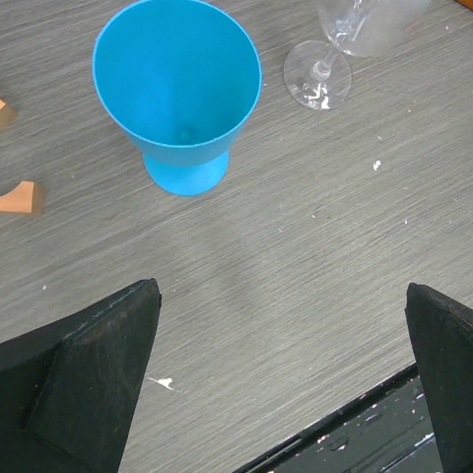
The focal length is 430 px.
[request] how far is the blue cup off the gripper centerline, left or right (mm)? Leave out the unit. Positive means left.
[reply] +70
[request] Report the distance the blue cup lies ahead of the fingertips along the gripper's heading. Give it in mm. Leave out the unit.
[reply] 185
